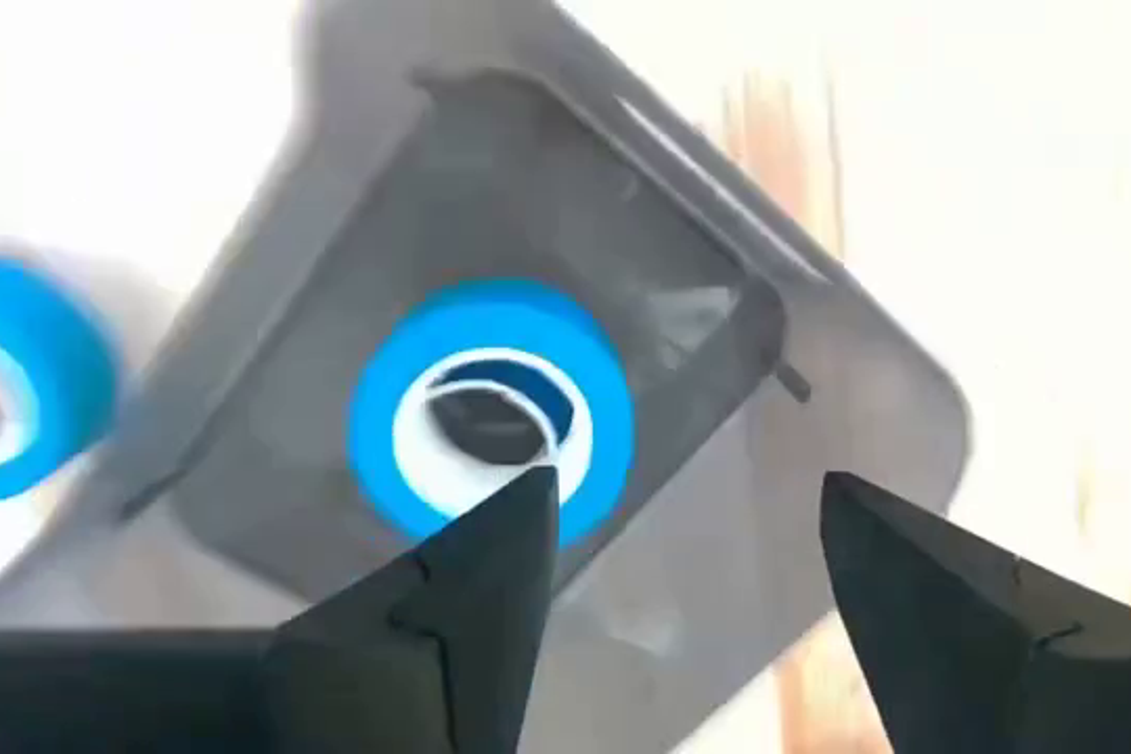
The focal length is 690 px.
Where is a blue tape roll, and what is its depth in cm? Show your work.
Pixel: (19, 317)
Edge pixels: (36, 273), (36, 482)
Size in pixels = 482 − 273 = 209 px
Real size ≈ 5.4 cm
Distance = focal length × real size ÷ size in pixels = 690 × 5.4 ÷ 209 = 17.8 cm
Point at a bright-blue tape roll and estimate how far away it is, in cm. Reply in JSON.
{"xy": [489, 323], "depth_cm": 14.0}
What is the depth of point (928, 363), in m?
0.211
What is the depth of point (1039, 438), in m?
0.225
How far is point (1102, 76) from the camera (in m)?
0.184
